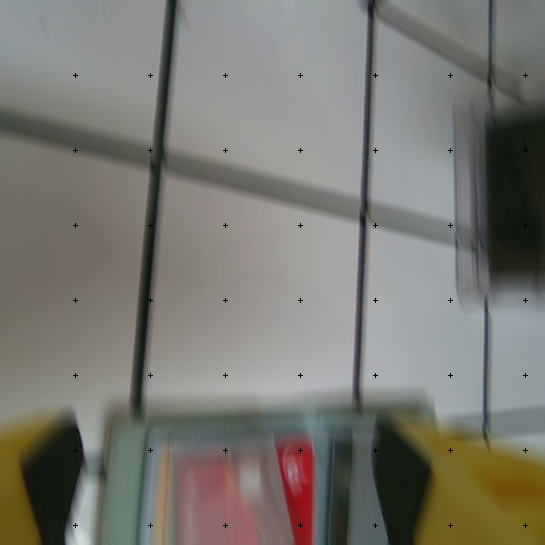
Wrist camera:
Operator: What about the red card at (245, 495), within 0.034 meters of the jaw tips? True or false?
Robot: False
